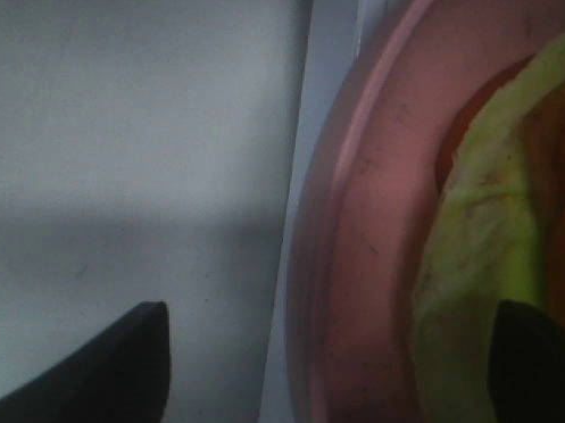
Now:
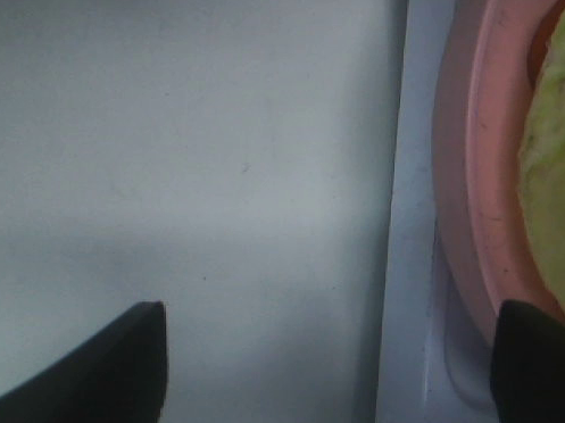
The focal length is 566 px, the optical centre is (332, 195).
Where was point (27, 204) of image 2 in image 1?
out of view
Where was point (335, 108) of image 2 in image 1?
[216, 194]
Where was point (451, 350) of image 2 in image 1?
out of view
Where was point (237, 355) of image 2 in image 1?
out of view
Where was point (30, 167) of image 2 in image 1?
out of view
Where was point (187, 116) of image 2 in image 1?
[4, 209]
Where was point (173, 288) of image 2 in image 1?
out of view
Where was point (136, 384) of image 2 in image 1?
on the gripper
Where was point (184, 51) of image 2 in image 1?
[3, 128]
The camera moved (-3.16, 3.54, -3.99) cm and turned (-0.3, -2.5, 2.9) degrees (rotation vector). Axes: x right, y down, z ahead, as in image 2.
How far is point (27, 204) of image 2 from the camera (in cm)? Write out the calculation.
Same point in image 1: out of view, so can't triangulate
Depth ≈ 18.2 cm
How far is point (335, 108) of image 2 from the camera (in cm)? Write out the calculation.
Same point in image 1: (216, 194)
Lens distortion: small
With the camera's turn undone = (216, 194) rotated by (0.3, 2.5, -2.9) degrees = (242, 196)
Shift in x = 242 − 335 = -93 px
Pixels from centre = 242 − 332 = -90 px
Depth = (focal length × move right − pixels from centre × move ahead) / shift = (566 × (-3.16) − (-90) × (-3.99)) / (-93) = (-1788.56 − 359.1) / (-93) = -2147.66 / (-93) = 23.1 cm
